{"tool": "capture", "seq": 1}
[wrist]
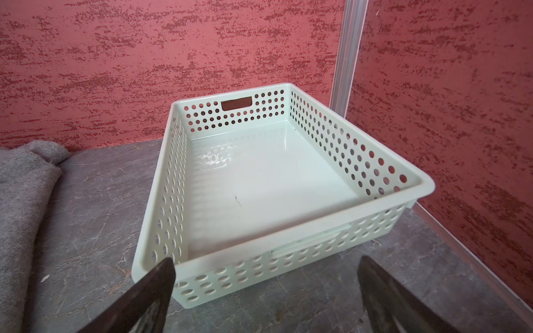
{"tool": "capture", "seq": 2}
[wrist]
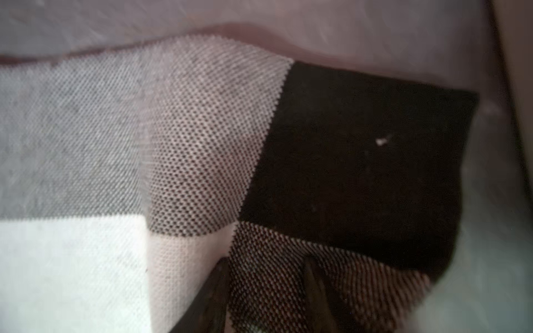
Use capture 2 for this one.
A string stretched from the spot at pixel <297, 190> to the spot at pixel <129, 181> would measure 8.5 cm.
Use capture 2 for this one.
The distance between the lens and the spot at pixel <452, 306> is 9.4 cm.
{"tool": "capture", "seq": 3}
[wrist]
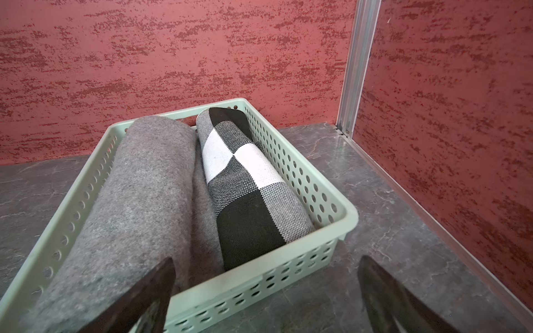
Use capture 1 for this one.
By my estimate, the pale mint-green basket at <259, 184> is 29.8 cm from the camera.
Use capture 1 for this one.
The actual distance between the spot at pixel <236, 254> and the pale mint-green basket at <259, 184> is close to 17.2 cm.
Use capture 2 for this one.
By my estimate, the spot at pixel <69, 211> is 9.9 cm from the camera.
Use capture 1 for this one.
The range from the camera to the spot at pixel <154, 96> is 40.1 cm.
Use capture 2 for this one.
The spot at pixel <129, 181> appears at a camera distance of 9.5 cm.
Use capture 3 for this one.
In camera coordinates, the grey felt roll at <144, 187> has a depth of 20.2 cm.
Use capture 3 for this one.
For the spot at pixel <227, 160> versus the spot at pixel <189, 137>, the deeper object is the spot at pixel <189, 137>.
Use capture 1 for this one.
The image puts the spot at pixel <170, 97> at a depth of 40.8 cm.
